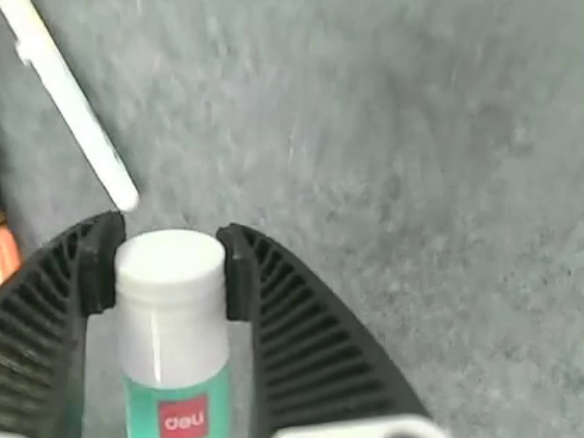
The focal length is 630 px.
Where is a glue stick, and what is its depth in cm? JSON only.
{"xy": [172, 347], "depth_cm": 11.6}
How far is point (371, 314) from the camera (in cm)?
30.1
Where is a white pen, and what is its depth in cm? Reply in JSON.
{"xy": [38, 52], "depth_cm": 26.6}
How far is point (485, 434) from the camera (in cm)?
31.1
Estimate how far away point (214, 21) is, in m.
0.284
